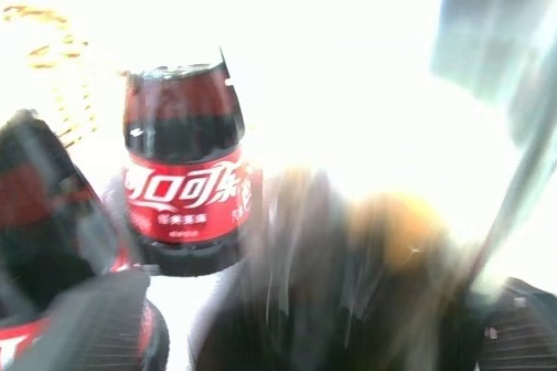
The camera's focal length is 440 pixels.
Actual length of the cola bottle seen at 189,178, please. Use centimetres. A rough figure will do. ~8 cm
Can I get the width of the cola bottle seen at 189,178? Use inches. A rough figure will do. ~2 in
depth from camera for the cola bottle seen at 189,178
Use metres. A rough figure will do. ~0.16 m
